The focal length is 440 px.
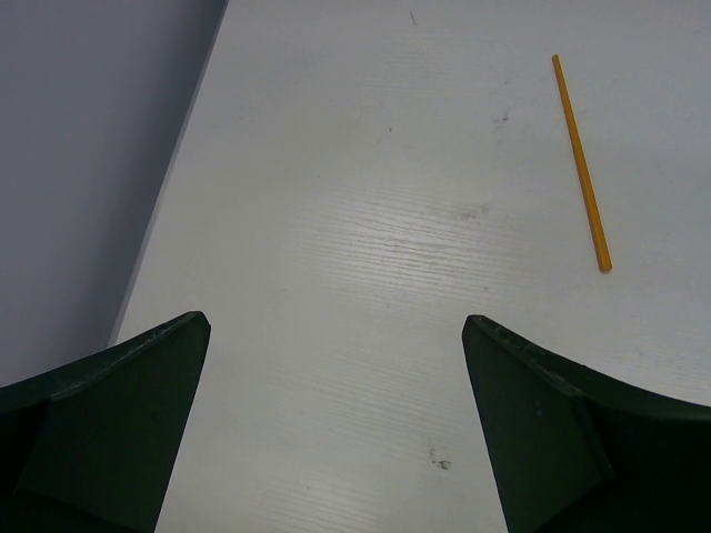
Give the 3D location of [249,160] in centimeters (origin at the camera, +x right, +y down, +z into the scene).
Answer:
(-9.1, -10.1, 38.8)

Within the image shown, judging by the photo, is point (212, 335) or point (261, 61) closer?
point (212, 335)

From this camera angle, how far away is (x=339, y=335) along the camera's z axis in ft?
1.101

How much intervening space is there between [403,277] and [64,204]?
0.285m

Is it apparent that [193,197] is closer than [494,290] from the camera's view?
No

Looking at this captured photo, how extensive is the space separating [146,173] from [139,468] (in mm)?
374

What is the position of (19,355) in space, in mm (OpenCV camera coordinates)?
(-264, 65, 341)

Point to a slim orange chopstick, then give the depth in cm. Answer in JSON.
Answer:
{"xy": [580, 164], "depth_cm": 33.3}

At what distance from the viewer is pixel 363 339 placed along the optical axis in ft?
1.088

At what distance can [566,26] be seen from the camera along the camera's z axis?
1.203 ft

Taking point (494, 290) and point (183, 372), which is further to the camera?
point (494, 290)

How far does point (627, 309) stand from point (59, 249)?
0.445 meters

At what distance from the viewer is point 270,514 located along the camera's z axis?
1.027 feet

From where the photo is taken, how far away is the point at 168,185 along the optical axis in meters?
0.397

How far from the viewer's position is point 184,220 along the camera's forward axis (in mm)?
385

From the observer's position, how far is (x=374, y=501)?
0.994 feet

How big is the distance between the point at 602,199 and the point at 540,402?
0.958 ft

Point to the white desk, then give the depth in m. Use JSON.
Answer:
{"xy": [367, 221], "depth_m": 0.354}

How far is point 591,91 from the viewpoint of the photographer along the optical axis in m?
0.348
